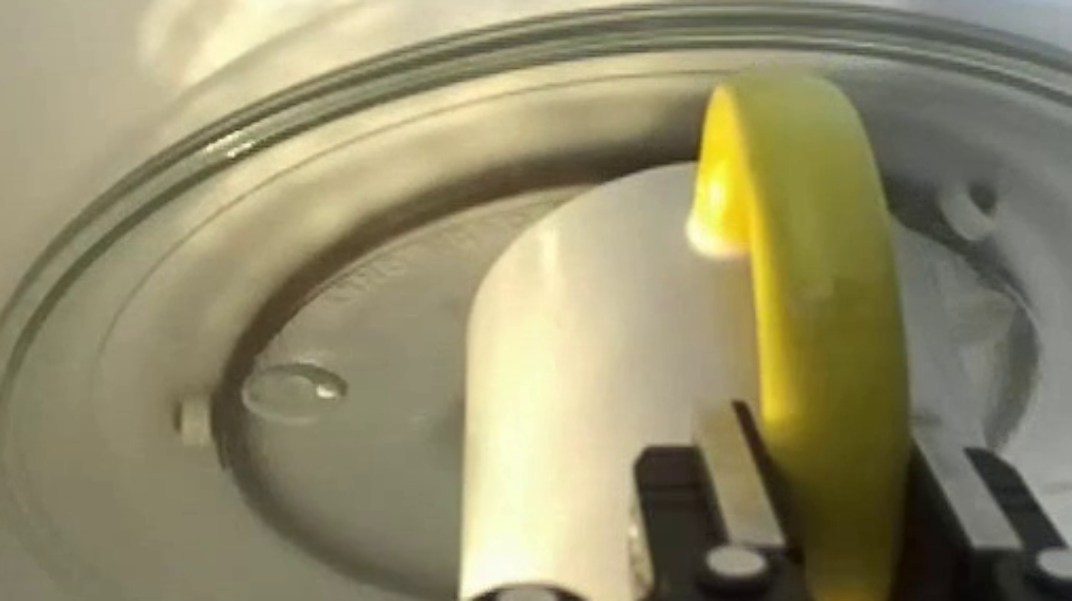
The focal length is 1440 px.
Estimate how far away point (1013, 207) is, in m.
0.257
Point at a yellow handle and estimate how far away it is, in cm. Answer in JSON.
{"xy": [792, 209], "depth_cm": 16.1}
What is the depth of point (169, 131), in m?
0.234
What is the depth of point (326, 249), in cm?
26.5
